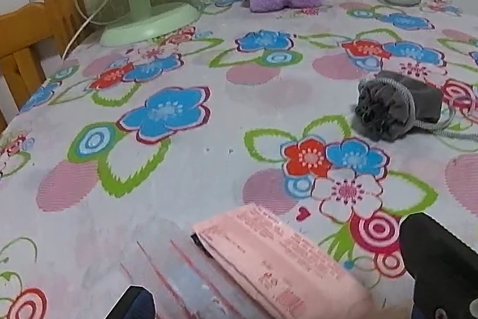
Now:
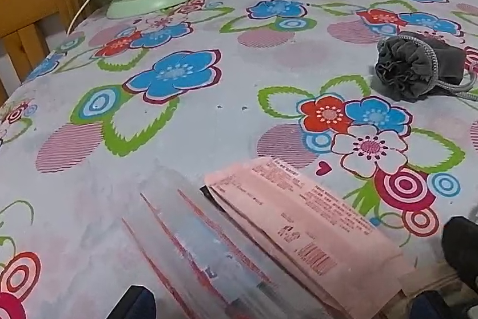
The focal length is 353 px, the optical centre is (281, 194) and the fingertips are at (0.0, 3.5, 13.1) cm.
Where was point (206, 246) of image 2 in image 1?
[195, 292]
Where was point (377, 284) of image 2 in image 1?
out of view
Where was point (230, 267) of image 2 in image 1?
[216, 312]
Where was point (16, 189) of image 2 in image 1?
[19, 225]
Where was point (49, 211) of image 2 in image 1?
[51, 250]
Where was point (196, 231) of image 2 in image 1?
[186, 278]
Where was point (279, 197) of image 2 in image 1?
[261, 245]
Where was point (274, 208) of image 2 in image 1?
[255, 256]
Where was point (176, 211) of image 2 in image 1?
[168, 259]
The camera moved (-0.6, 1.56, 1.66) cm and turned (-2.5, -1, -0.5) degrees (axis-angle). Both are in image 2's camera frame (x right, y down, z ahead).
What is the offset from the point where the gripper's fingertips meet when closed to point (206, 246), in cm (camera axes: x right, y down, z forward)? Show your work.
Match in image 1: (195, 292)
Lens distortion: too large to triangulate
Depth by eye ≈ 12.3 cm
Right of the camera = (x - centre x) · depth / focal length = (206 - 281) · 12.3 / 353 = -2.6 cm
Down from the camera = (y - centre y) · depth / focal length = (246 - 194) · 12.3 / 353 = 1.8 cm
Offset = (right, down, depth) - fingertips = (-2.6, 1.8, 12.3) - (0.0, 3.5, 13.1) = (-2.6, -1.7, -0.8) cm
Between the fingers? maybe
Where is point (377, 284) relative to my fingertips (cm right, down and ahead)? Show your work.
Match in image 1: out of view, so can't triangulate
Depth by eye ≈ 11.9 cm
Right of the camera ≈ 3.4 cm
Down from the camera ≈ 3.2 cm
Offset = (right, down, depth) - fingertips = (3.4, 3.2, 11.9) - (0.0, 3.5, 13.1) = (3.4, -0.3, -1.2) cm
Between the fingers? maybe
